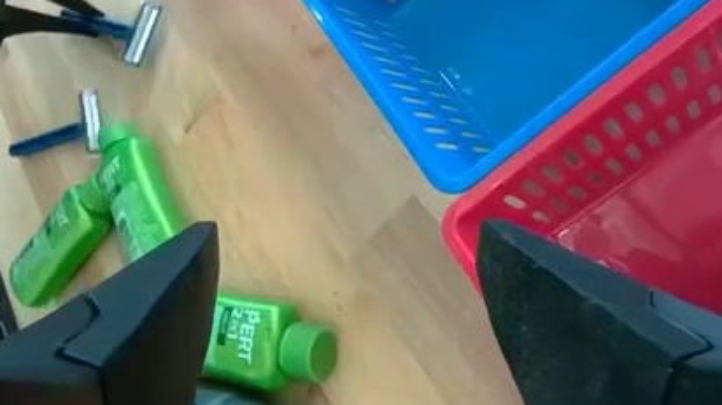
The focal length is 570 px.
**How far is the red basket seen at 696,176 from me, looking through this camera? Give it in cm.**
18.0cm

